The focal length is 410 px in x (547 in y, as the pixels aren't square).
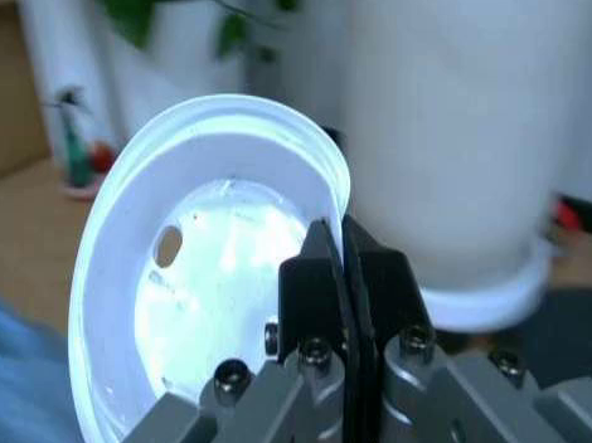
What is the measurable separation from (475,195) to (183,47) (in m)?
0.71

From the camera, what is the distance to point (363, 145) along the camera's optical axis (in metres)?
0.73

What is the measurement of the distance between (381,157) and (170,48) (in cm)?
57.4

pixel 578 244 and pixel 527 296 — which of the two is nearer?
pixel 527 296

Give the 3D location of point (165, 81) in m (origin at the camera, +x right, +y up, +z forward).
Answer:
(-0.323, 0.261, 1.021)

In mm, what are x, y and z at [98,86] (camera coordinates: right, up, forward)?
(-608, 313, 1264)

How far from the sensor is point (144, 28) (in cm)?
88.9

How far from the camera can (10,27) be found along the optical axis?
1.28m

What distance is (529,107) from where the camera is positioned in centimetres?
55.5

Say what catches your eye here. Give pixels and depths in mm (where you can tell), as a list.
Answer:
- white round disc (195,298)
- white plant pot (460,100): 576 mm

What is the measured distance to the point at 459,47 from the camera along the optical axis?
1.817 ft

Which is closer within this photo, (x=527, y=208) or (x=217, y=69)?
(x=527, y=208)

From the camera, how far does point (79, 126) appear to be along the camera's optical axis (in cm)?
129.9

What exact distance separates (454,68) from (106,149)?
111.4cm

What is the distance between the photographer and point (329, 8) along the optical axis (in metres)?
1.27

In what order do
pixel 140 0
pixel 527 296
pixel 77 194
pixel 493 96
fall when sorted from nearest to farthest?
pixel 493 96 → pixel 527 296 → pixel 140 0 → pixel 77 194

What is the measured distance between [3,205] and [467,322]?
1.35 m

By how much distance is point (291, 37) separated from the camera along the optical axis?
1388mm
